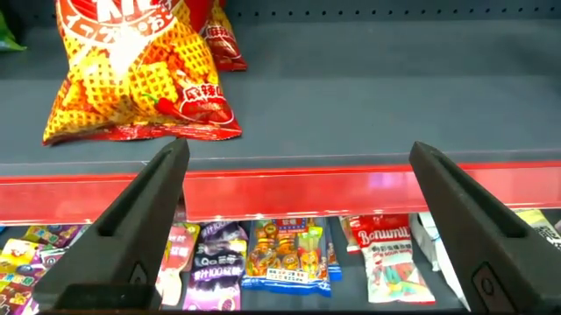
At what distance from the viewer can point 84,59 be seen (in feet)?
0.644

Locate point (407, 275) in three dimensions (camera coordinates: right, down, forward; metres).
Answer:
(0.223, 0.200, 0.498)

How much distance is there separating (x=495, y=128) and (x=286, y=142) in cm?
20.0

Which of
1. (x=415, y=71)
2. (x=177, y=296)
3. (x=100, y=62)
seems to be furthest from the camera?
(x=177, y=296)

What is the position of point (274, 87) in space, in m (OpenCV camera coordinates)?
(-0.005, -0.076, 0.296)

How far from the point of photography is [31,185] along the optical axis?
20.5 cm

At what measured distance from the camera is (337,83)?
0.308 m

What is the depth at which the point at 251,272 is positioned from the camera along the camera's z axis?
0.494 meters

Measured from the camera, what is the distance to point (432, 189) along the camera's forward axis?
0.359 feet

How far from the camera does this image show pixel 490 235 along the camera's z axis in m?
0.078

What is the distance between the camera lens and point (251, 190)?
0.215m

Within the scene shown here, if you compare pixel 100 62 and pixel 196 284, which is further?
pixel 196 284

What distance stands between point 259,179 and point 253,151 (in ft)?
0.088

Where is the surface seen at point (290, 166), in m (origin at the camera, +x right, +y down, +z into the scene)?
(0.009, 0.004, 0.222)

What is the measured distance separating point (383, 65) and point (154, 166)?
1.026 ft

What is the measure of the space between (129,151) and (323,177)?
0.502 feet

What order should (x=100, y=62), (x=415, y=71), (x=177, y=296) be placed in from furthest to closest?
1. (x=177, y=296)
2. (x=415, y=71)
3. (x=100, y=62)

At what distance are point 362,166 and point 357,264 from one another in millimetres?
357

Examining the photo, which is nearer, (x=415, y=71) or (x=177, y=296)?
(x=415, y=71)

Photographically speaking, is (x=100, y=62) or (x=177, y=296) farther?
(x=177, y=296)

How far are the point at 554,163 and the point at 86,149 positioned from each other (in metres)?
0.380

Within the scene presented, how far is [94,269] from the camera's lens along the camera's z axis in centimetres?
6.8

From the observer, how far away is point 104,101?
20.0 cm
